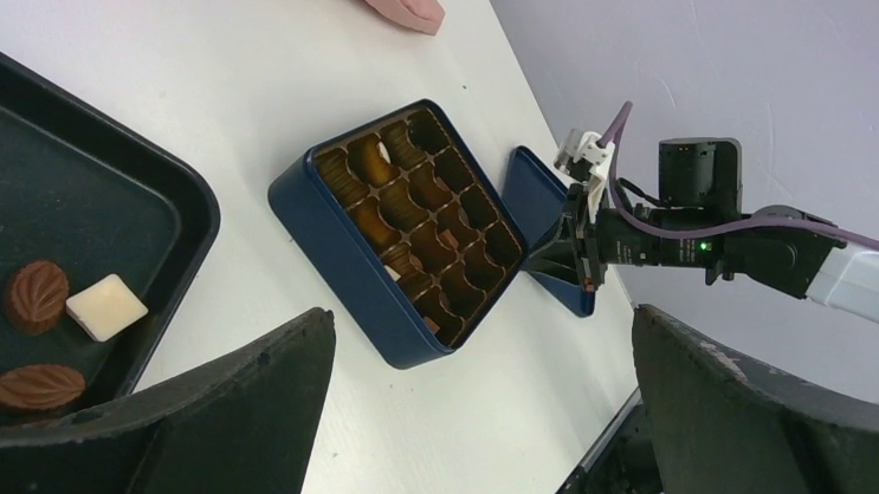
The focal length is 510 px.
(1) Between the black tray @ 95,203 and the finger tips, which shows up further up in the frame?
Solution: The black tray @ 95,203 is further up in the frame.
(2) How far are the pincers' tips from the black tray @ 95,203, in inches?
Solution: approx 11 inches
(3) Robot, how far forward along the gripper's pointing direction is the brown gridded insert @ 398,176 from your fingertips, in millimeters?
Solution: 241 millimeters ahead.
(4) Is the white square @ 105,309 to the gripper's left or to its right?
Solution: Pretty sure it's left.
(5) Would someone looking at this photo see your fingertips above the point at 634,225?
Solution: No.
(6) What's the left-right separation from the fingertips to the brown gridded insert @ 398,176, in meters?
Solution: It comes to 0.07 meters to the left.
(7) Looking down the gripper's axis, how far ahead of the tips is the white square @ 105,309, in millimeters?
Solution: It's 65 millimeters.
